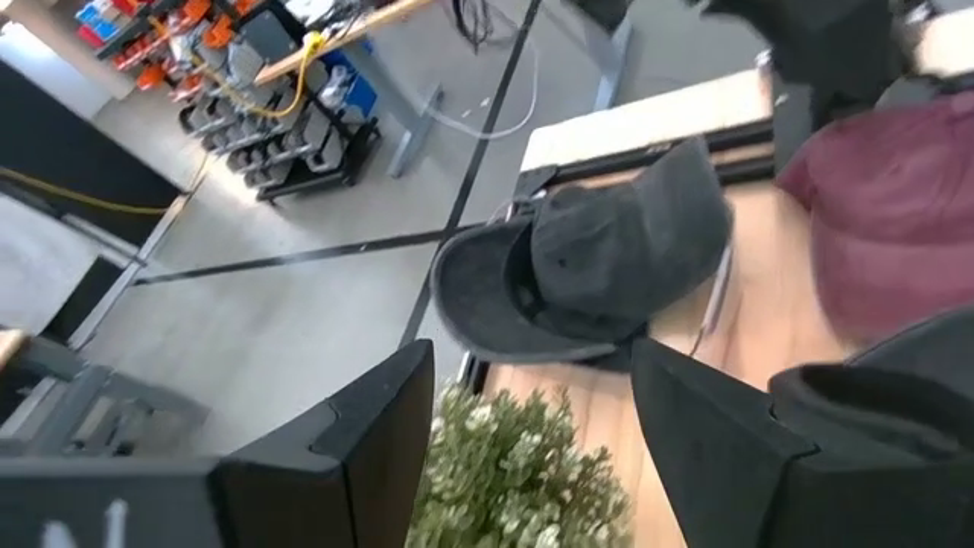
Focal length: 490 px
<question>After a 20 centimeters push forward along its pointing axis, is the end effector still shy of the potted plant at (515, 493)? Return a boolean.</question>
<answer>false</answer>
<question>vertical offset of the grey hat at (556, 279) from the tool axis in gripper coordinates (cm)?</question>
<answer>down 11</answer>
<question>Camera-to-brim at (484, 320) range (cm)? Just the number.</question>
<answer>47</answer>
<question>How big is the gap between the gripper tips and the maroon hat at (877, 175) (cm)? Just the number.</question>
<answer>44</answer>
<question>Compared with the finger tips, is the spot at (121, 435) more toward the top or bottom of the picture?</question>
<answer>bottom</answer>
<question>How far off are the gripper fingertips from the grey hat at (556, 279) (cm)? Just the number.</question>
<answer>38</answer>
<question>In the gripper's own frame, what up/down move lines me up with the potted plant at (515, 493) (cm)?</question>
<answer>down 16</answer>
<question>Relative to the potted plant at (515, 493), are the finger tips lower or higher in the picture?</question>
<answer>higher</answer>
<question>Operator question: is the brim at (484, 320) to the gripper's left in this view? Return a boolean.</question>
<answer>true</answer>
